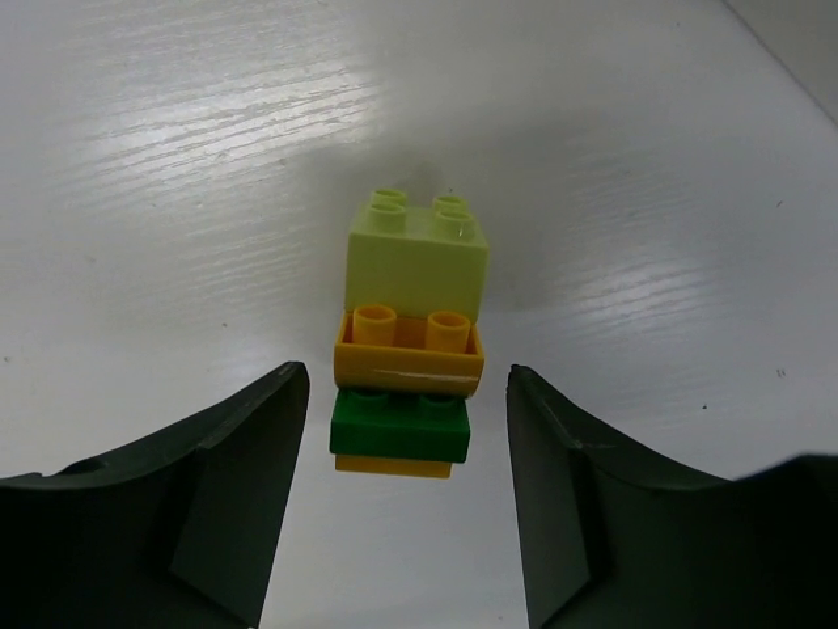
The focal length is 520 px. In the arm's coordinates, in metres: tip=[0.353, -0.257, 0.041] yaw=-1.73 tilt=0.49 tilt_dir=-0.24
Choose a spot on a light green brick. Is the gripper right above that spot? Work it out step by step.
Light green brick: pixel (417, 261)
Going straight down, the gripper lands at: (398, 376)
Error right in the image ≈ 0.006 m
Error up in the image ≈ 0.041 m
Image right, in the arm's axes = (cos(yaw), sin(yaw)) = (cos(-1.73), sin(-1.73)) = (-0.159, -0.987)
Image up, in the arm's axes = (-sin(yaw), cos(yaw)) = (0.987, -0.159)
Move = error right × image right + error up × image up = 0.006 × (-0.159, -0.987) + 0.041 × (0.987, -0.159) = (0.040, -0.012) m
Goal = tip + move = (0.353, -0.257) + (0.040, -0.012) = (0.393, -0.269) m
Distance to move = √(0.040² + (-0.012)²) = 0.042 m
Lined up (within 0.02 m)? 0.042 ≥ 0.02, so no
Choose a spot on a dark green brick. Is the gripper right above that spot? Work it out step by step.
Dark green brick: pixel (373, 422)
Going straight down, the gripper lands at: (398, 376)
Error right in the image ≈ -0.005 m
Error up in the image ≈ 0.009 m (measured in the arm's xy plane; from this camera angle, the point appears below the landing spot)
Image right, in the arm's axes = (cos(yaw), sin(yaw)) = (cos(-1.73), sin(-1.73)) = (-0.159, -0.987)
Image up, in the arm's axes = (-sin(yaw), cos(yaw)) = (0.987, -0.159)
Move = error right × image right + error up × image up = -0.005 × (-0.159, -0.987) + 0.009 × (0.987, -0.159) = (0.010, 0.004) m
Goal = tip + move = (0.353, -0.257) + (0.010, 0.004) = (0.363, -0.253) m
Distance to move = √(0.010² + 0.004²) = 0.011 m
Lined up (within 0.02 m)? 0.011 < 0.02, so yes
